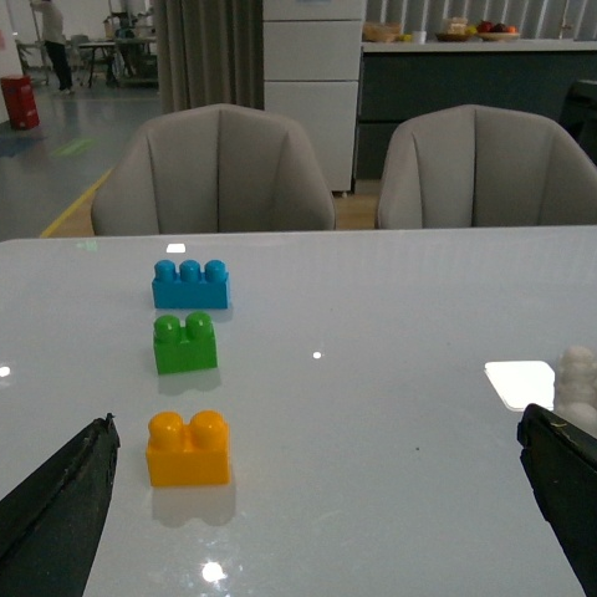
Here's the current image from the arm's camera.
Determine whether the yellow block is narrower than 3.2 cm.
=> No
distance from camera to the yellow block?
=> Looks like 37.8 cm.
